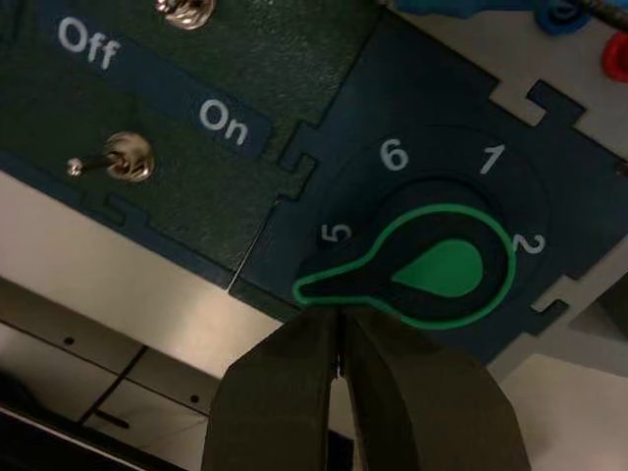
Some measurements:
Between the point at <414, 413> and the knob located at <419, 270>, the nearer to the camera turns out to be the point at <414, 413>.
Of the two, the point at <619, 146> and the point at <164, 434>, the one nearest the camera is the point at <619, 146>.
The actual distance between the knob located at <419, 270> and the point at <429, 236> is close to 0.4 inches.
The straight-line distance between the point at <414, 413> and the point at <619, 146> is 4.0 inches.
